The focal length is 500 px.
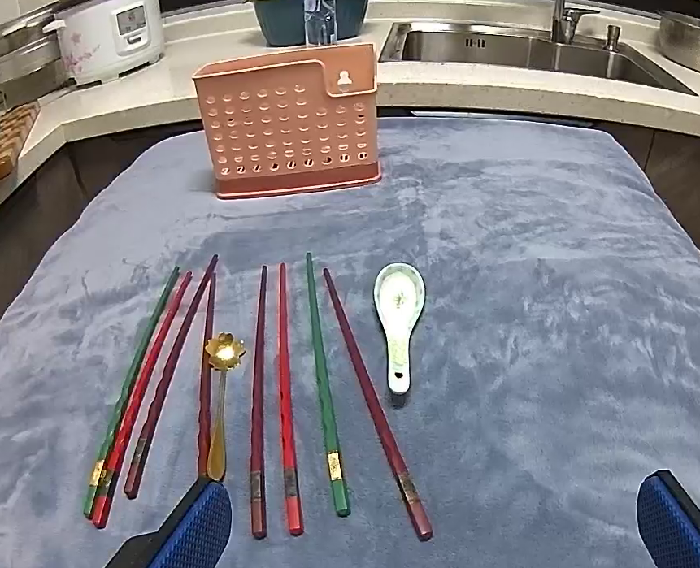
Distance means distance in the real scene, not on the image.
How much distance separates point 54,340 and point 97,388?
0.091 m

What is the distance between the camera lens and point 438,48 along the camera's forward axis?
110.5 cm

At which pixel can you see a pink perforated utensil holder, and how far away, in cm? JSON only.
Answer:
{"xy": [288, 129], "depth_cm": 50.4}

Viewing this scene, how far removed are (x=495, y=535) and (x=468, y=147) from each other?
482mm

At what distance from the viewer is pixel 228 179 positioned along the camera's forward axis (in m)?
0.547

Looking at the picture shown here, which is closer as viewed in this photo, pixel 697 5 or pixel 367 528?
pixel 367 528

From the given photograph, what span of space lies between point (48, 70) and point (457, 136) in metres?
1.006

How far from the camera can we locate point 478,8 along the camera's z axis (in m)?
1.098

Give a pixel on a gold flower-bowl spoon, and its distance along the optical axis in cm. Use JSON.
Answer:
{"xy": [220, 397], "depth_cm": 33.0}

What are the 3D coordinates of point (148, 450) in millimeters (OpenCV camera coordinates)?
(-137, 104, 302)

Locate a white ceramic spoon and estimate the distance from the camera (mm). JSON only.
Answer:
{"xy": [402, 316], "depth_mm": 363}

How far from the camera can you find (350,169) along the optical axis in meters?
0.538

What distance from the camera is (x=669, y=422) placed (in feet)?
0.873

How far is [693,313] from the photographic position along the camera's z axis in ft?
1.102

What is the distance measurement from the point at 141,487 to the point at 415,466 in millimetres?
174

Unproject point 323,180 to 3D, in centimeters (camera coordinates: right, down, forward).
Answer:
(-3.1, -11.3, 54.5)

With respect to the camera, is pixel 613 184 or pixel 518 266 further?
pixel 613 184

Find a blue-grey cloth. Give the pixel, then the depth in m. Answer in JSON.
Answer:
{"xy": [556, 324], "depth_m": 0.345}

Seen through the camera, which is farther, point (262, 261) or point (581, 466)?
point (262, 261)

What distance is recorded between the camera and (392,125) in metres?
0.678

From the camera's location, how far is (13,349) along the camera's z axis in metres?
0.390
